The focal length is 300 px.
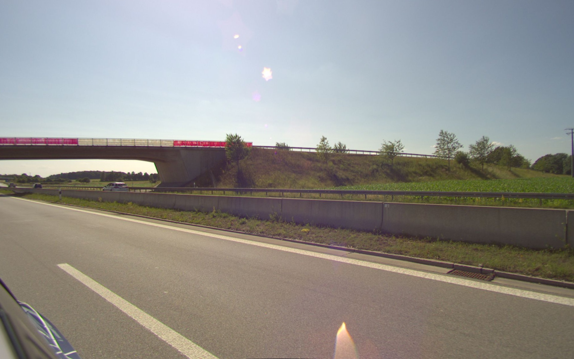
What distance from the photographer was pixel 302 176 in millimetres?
50766

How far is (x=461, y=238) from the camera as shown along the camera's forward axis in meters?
6.40

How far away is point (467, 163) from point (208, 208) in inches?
3363

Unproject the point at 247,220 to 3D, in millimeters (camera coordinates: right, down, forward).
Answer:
(-1255, 1436, 10577)

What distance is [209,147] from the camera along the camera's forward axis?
52.0 m

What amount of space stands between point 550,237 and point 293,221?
238 inches

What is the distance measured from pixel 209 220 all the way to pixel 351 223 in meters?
5.56

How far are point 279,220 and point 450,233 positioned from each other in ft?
16.3

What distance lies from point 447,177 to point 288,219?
69.0 metres

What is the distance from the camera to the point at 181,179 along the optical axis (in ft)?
173

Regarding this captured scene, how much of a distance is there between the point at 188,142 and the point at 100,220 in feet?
132

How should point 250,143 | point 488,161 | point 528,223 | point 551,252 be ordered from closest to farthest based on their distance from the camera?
point 551,252 → point 528,223 → point 250,143 → point 488,161

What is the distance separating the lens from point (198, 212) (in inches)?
505

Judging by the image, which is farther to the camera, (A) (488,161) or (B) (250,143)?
(A) (488,161)

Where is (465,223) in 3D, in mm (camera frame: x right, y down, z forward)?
(3992, 958, 6525)

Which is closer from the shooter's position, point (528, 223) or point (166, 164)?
point (528, 223)

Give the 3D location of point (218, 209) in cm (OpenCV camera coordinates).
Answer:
(-261, 125, 1220)

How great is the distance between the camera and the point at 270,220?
33.2ft

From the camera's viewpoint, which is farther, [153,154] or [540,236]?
[153,154]

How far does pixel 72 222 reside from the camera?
39.1 feet

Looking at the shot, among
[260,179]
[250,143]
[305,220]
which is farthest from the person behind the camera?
[250,143]

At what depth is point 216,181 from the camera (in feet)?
152

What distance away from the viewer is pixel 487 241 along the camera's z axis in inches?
239
